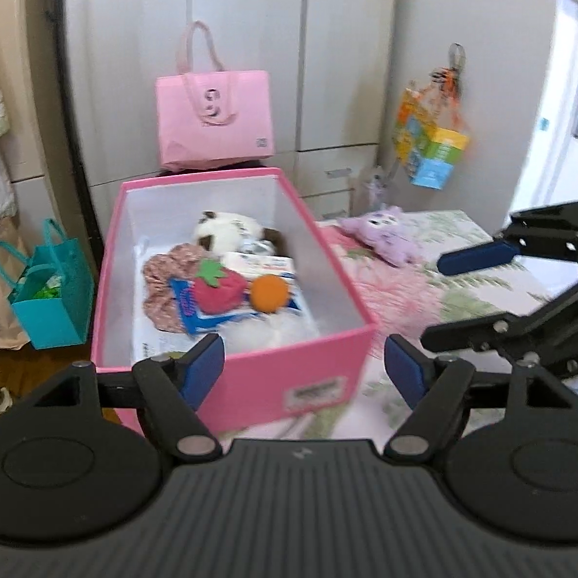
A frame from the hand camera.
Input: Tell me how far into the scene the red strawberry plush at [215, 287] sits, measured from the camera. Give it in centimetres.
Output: 33.6 cm
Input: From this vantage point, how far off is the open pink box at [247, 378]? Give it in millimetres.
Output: 239 mm
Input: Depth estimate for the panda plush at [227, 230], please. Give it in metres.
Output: 0.421 m
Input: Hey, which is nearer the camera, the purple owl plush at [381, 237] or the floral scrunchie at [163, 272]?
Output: the floral scrunchie
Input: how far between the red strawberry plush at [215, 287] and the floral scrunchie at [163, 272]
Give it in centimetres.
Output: 9.3 cm
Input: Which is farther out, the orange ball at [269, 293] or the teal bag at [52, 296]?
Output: the teal bag
